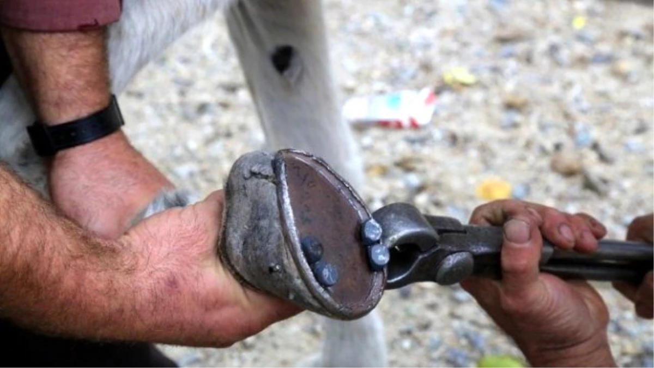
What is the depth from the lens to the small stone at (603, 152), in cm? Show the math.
Edges: (591, 142), (612, 163)
Real span across the line of sight ≈ 7.5 cm
Apparent span = √((612 − 591)² + (163 − 142)²) = 30 px
Focal length ≈ 1190 px
Depth = focal length × real span / apparent span = 1190 × 7.5 / 30 = 297.5 cm
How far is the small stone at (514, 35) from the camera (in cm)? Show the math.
Edges: (493, 38), (529, 33)
Real span across the line of sight ≈ 11.0 cm
Apparent span = √((529 − 493)² + (38 − 33)²) = 36 px
Depth = focal length × real span / apparent span = 1190 × 11.0 / 36 = 363.6 cm
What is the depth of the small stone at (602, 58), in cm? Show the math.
Edges: (591, 58), (613, 58)
Real span across the line of sight ≈ 6.5 cm
Apparent span = 613 − 591 = 22 px
Depth = focal length × real span / apparent span = 1190 × 6.5 / 22 = 351.6 cm
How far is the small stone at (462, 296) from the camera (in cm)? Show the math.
Edges: (452, 297), (471, 297)
Real span across the line of sight ≈ 4.2 cm
Apparent span = 471 − 452 = 19 px
Depth = focal length × real span / apparent span = 1190 × 4.2 / 19 = 263.1 cm
